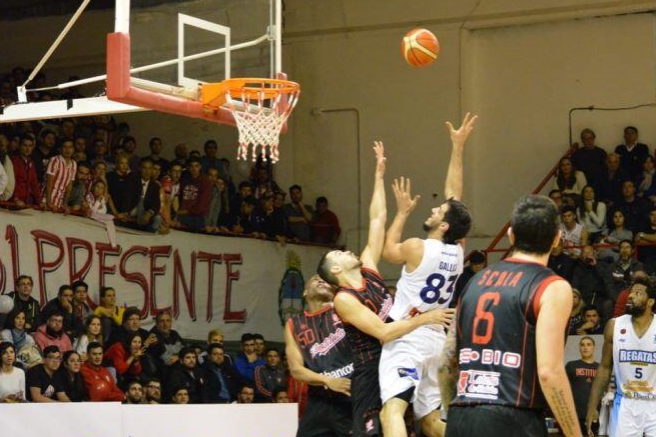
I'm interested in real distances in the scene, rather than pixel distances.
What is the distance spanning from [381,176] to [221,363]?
7.03 meters

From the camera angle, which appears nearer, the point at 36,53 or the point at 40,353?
the point at 40,353

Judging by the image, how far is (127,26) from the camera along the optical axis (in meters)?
9.58

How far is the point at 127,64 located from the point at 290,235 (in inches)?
462

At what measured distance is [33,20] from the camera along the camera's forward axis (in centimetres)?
2407

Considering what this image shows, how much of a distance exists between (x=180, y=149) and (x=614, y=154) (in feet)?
23.7

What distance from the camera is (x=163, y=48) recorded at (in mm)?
10006

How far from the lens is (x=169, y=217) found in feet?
58.7

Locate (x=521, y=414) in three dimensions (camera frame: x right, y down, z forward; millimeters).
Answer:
(864, 877, 5374)

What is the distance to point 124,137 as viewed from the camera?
19091 millimetres

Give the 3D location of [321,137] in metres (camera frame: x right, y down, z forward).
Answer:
(-0.11, -1.54, 22.88)

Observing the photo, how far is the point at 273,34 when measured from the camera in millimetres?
11223

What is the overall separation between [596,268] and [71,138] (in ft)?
26.3

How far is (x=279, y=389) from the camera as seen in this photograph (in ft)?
51.1

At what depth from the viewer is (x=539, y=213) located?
5.48 m

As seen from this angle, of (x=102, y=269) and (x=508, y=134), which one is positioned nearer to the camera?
(x=102, y=269)

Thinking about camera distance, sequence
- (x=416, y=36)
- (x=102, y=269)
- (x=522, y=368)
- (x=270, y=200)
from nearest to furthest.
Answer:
(x=522, y=368) < (x=416, y=36) < (x=102, y=269) < (x=270, y=200)

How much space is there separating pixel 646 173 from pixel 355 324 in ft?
40.8

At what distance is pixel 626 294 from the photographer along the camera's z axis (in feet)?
54.8

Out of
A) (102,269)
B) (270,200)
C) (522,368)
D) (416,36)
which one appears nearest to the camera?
(522,368)

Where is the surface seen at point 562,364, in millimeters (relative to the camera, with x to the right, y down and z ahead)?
(1036, 647, 5314)

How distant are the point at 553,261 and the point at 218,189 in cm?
540

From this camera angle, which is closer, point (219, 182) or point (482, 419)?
point (482, 419)
